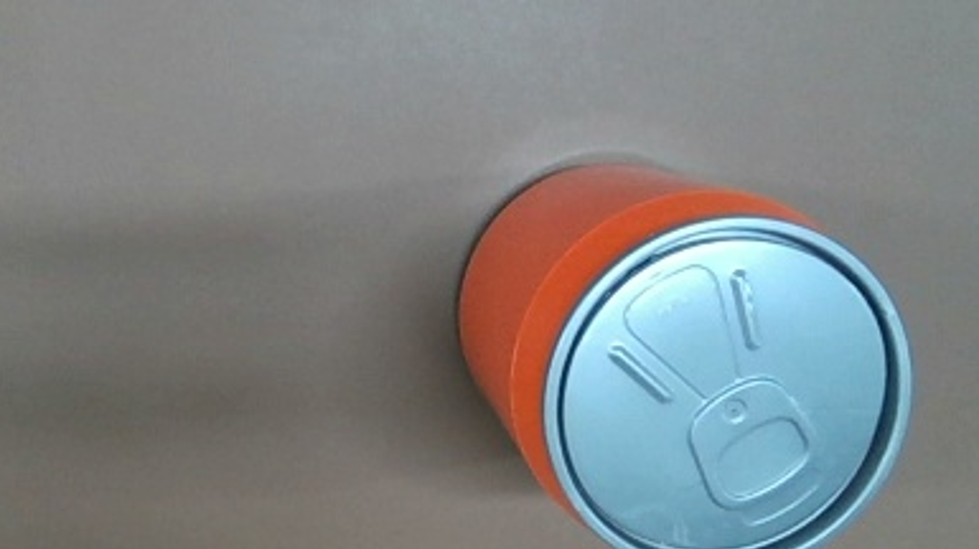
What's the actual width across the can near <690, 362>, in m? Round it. 0.16 m
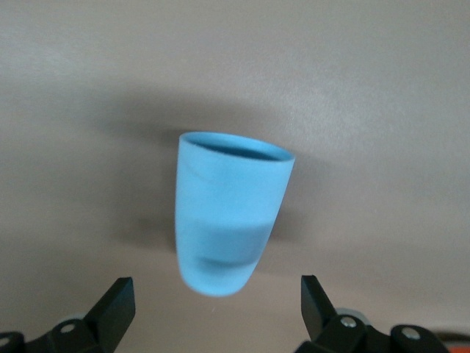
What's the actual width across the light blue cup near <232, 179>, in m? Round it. 0.07 m
